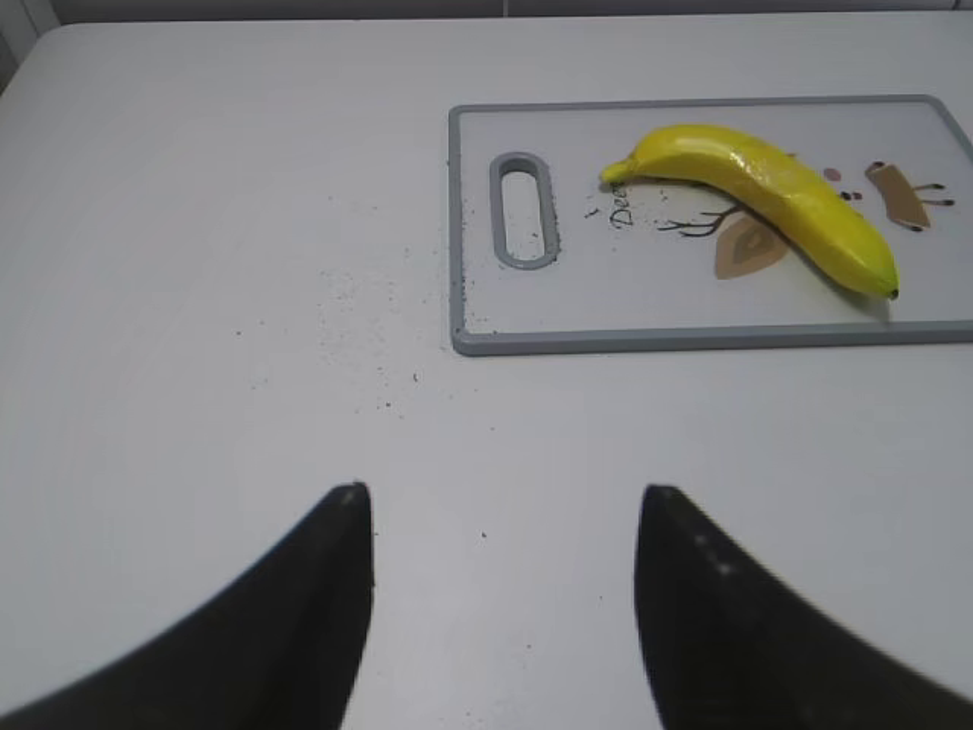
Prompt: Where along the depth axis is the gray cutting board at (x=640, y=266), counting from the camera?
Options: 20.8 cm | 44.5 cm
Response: 44.5 cm

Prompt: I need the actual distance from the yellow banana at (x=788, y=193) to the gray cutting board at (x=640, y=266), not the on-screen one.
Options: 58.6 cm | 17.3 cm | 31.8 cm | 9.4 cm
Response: 9.4 cm

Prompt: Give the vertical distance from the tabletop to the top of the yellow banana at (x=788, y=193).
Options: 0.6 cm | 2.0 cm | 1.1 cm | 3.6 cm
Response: 3.6 cm

